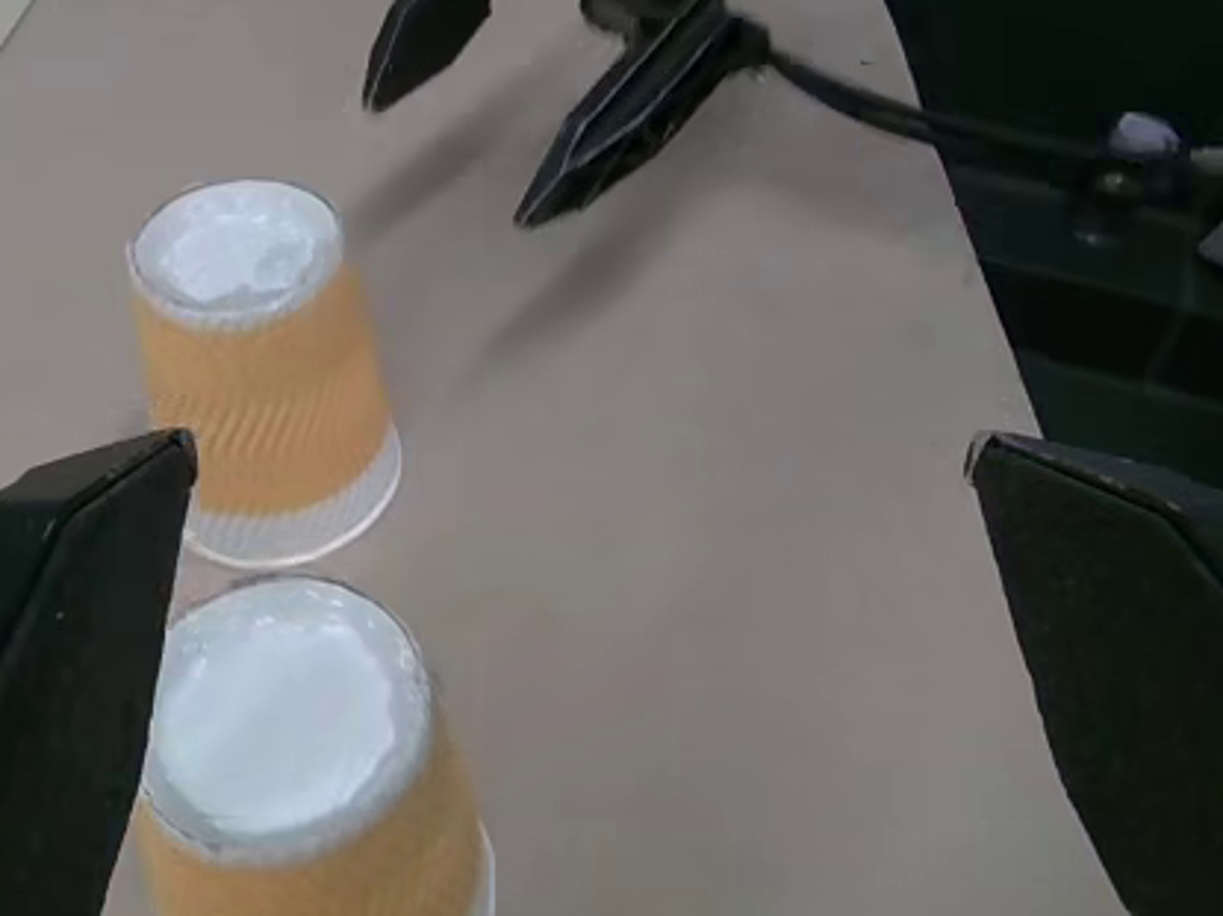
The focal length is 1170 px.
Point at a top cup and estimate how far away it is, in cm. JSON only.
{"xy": [251, 304], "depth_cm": 27.1}
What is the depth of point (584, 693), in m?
0.286
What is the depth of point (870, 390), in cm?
35.6
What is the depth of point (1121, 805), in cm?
8.1
